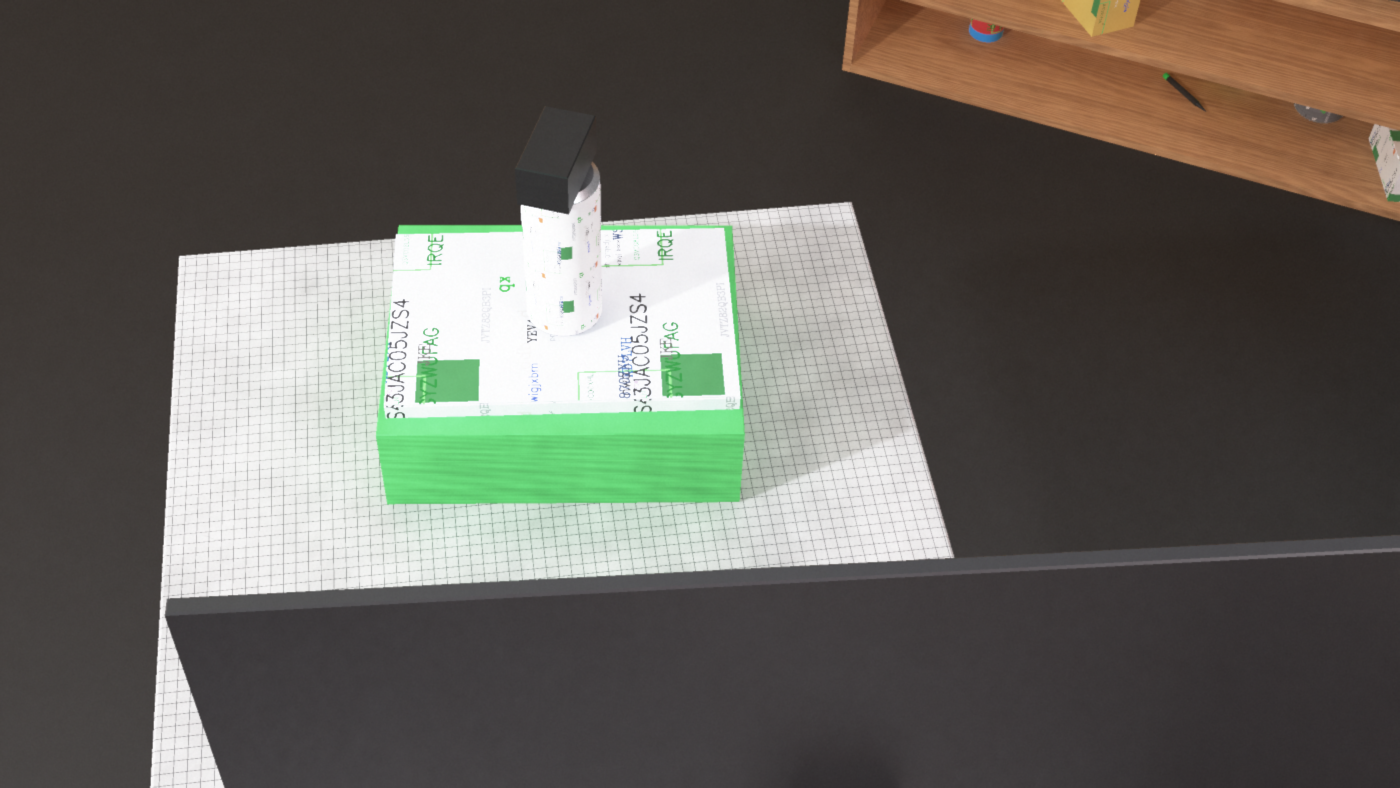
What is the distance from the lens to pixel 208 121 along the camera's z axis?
2.621 metres

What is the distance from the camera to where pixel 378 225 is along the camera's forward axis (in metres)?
2.493

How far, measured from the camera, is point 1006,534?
218.3cm

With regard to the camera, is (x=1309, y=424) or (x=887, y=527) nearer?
(x=887, y=527)

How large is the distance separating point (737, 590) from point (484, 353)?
593 mm

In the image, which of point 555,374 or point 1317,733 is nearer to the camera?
point 1317,733

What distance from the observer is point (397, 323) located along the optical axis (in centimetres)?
128.2

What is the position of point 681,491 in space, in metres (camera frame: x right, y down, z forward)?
(-0.013, 0.069, 1.290)

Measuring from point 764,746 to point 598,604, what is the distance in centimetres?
13.8

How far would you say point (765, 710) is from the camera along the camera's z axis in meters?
0.777

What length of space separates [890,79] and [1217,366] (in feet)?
2.233

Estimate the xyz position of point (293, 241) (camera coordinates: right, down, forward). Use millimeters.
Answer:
(-553, -207, 2468)

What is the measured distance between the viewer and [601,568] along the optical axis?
1261 mm

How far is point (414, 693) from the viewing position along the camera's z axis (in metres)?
0.744

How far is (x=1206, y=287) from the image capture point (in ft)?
8.083

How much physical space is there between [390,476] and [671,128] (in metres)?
1.455

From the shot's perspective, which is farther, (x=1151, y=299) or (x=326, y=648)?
(x=1151, y=299)
